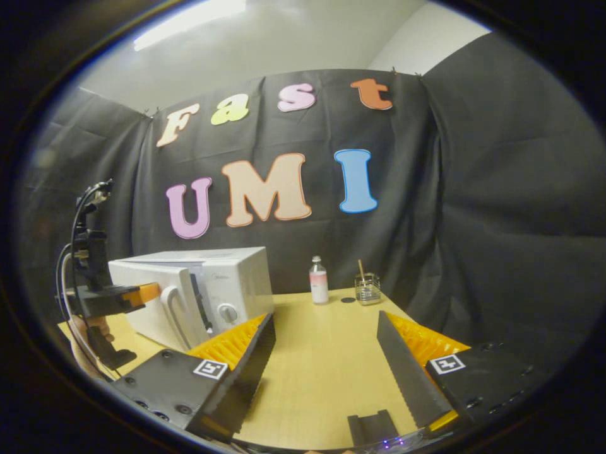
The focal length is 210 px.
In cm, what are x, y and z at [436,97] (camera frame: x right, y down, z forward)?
(64.2, -76.3, 64.4)

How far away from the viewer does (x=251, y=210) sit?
32.36 inches

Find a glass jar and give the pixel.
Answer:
[367, 289]

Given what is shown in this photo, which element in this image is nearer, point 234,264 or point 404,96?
point 234,264

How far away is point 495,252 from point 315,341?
0.71 meters

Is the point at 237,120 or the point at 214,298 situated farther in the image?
the point at 237,120

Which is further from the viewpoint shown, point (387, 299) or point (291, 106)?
point (291, 106)

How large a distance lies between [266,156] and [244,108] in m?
0.38

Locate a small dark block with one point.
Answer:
[369, 427]

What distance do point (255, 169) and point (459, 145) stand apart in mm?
898

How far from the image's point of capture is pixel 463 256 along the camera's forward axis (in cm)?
64.2

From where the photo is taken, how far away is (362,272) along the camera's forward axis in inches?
27.05

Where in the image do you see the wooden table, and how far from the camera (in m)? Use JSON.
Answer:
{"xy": [322, 340], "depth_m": 0.421}

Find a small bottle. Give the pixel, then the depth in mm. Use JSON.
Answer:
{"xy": [317, 280], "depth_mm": 677}

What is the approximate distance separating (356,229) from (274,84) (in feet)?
3.24

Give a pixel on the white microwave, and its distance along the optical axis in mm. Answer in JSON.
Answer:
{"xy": [233, 280], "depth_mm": 359}

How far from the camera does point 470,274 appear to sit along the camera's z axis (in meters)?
0.60

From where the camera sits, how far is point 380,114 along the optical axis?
0.78 meters

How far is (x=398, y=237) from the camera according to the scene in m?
0.79

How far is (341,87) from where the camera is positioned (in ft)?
2.62

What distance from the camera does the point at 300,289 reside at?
829 millimetres

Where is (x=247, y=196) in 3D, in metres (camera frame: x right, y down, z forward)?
(-0.233, -0.145, 0.819)
